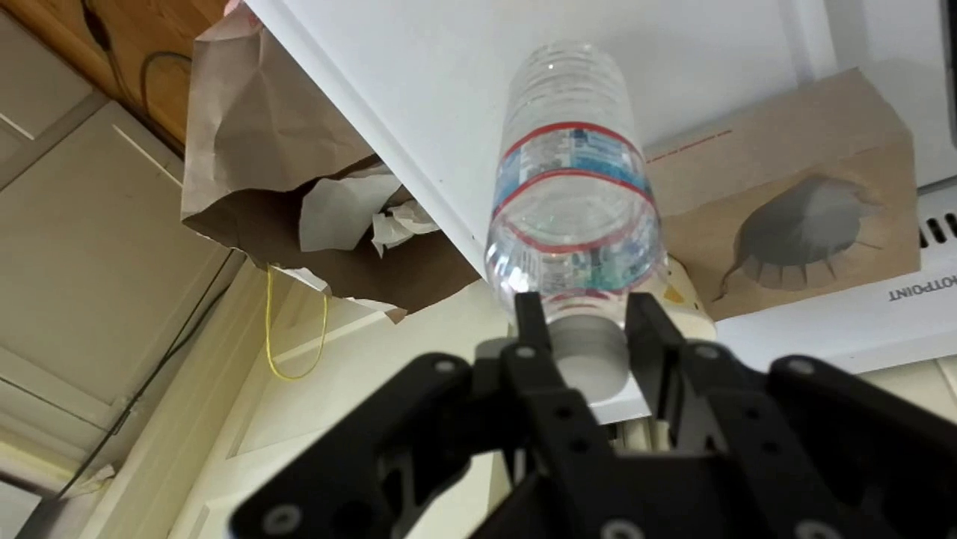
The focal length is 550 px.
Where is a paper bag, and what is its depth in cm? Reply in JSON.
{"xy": [786, 189], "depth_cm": 29.7}
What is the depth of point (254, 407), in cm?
135.9
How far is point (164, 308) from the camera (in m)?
1.550
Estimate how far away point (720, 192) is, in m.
0.307
